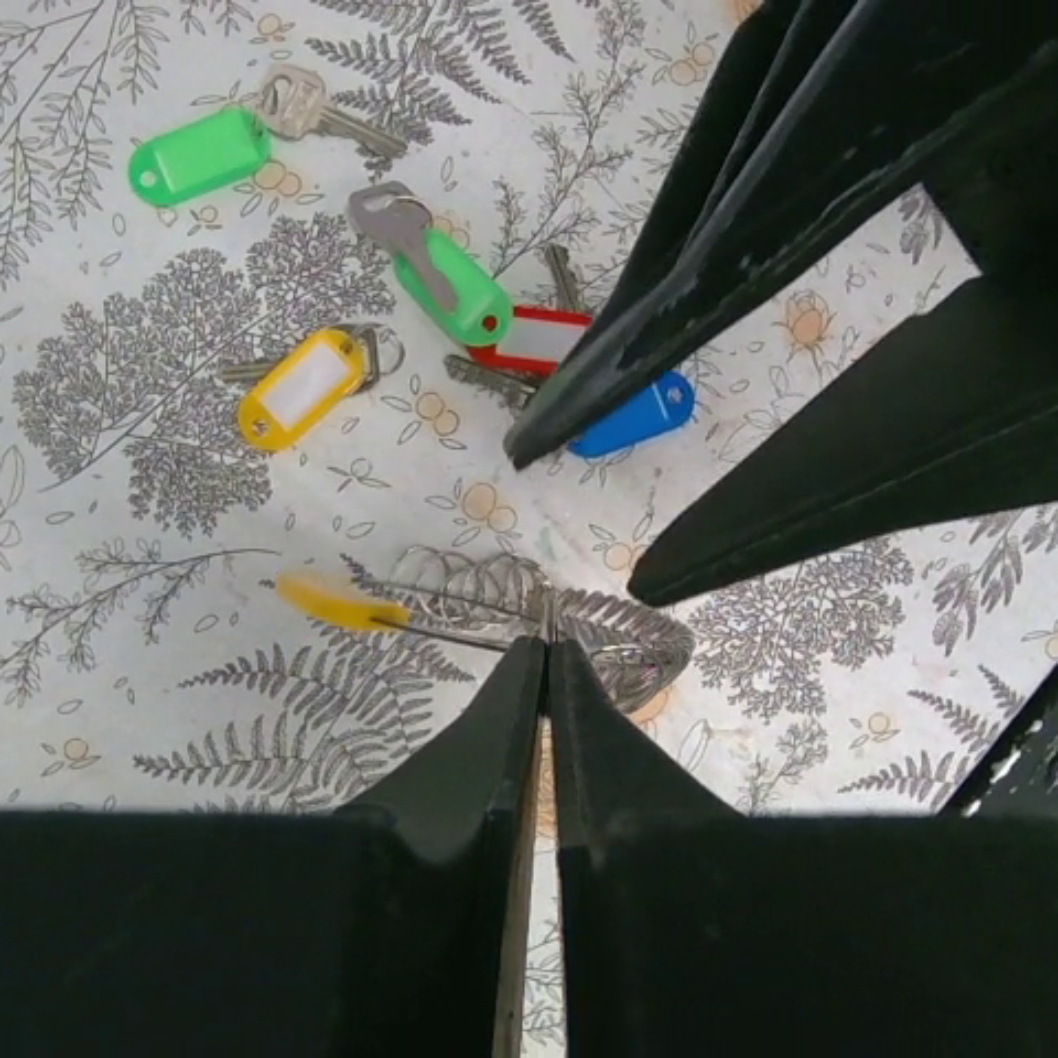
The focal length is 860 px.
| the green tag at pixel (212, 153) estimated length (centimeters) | 4.9 |
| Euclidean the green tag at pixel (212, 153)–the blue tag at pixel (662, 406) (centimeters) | 17.2 |
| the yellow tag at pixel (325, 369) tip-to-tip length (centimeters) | 4.9 |
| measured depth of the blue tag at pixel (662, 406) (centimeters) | 29.4 |
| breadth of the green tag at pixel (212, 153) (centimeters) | 2.1 |
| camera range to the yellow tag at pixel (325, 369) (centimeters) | 28.3 |
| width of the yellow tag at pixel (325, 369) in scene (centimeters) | 2.2 |
